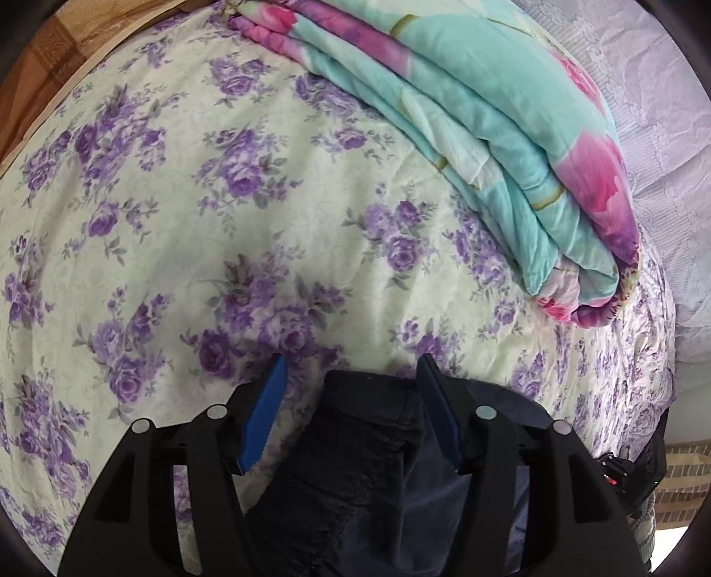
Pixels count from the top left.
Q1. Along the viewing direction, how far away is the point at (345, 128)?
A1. The depth is 0.14 meters.

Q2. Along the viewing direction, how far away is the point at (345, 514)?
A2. The depth is 0.09 meters.

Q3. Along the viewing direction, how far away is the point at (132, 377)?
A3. The depth is 0.08 meters.

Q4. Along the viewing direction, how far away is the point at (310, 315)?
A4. The depth is 0.12 meters.

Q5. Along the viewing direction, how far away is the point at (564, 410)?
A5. The depth is 0.22 meters.

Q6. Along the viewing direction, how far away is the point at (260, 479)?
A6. The depth is 0.10 meters.

